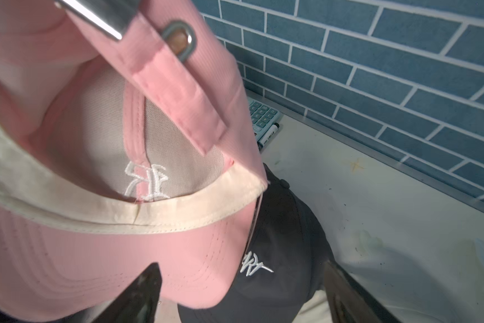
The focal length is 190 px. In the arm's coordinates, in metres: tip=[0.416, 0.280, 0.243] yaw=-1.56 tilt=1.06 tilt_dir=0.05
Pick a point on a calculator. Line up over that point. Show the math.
Calculator: pixel (265, 115)
Spot straight below the gripper: (248, 289)
Offset right in the picture ≈ 0.049 m
Offset up in the picture ≈ 0.316 m
Picture right, in the arm's axes = (cos(yaw), sin(yaw)) = (cos(-1.56), sin(-1.56)) = (0.011, -1.000)
Picture up, in the arm's axes = (-sin(yaw), cos(yaw)) = (1.000, 0.011)
Move = offset right · picture right + offset up · picture up = 0.049 · (0.011, -1.000) + 0.316 · (1.000, 0.011) = (0.317, -0.046) m
New position = tip + move = (0.416, 0.280) + (0.317, -0.046) = (0.733, 0.234) m
Length of the move = √(0.317² + (-0.046)²) = 0.320 m
Lined up before the move (within 0.02 m)? 0.320 ≥ 0.02, so no
